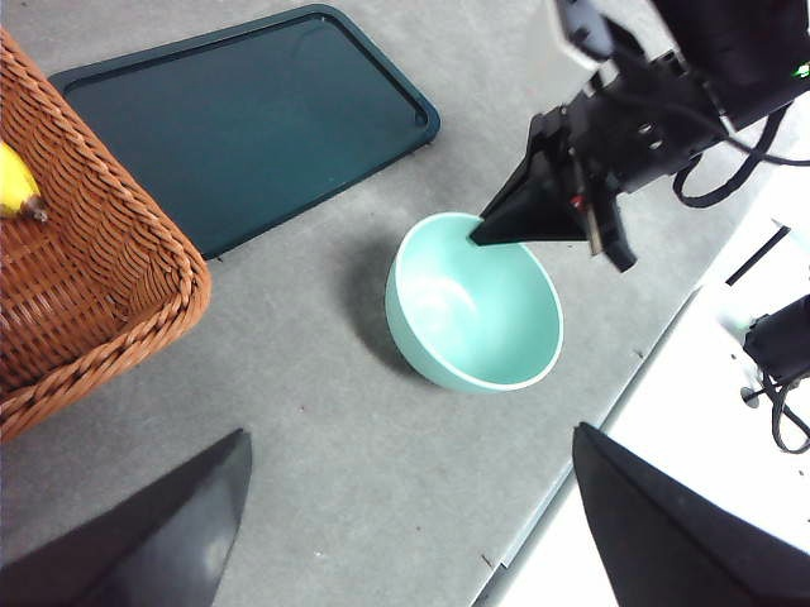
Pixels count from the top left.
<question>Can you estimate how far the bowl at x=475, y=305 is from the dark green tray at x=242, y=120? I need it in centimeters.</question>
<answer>21.9 cm</answer>
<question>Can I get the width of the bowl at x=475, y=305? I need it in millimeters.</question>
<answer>116 mm</answer>
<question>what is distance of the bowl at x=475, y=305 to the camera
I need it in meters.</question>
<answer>0.415 m</answer>
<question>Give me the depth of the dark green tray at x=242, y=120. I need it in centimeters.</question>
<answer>42.5 cm</answer>
